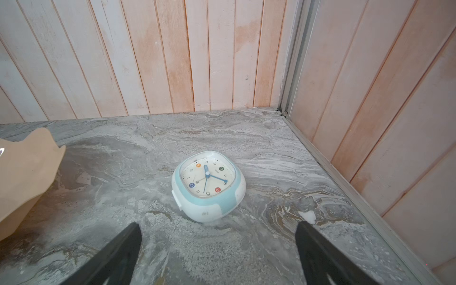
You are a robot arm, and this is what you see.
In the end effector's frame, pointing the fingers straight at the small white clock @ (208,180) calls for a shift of 1.0 cm left and 6.3 cm down.
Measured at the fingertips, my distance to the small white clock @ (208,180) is 13.2 cm.
